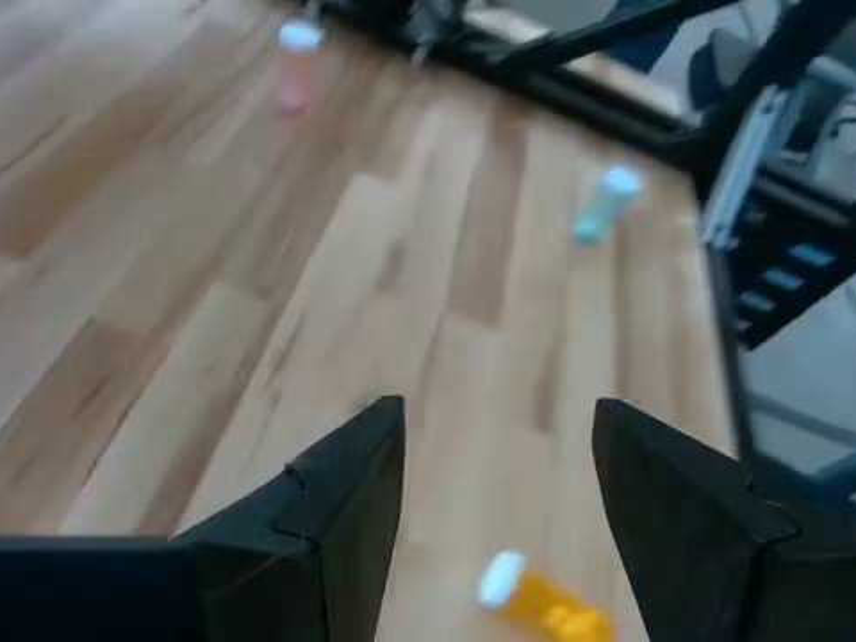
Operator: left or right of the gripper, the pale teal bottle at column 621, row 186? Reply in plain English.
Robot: Right, that's it.
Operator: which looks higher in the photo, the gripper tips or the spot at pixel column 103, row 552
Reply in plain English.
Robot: In the photo, the gripper tips appear higher than the spot at pixel column 103, row 552.
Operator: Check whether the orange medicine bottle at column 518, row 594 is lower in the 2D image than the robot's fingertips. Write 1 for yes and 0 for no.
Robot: 1.
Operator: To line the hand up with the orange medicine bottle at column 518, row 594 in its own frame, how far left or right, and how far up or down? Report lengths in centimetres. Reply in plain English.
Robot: It's 1.9 centimeters right and 15.9 centimeters down.
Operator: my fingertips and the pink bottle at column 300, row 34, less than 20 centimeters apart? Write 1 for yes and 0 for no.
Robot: 0
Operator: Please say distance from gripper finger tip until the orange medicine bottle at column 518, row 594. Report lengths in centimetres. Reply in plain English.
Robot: 19.9 centimeters.
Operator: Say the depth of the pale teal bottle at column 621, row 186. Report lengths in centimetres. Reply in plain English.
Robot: Maybe 43.3 centimeters.
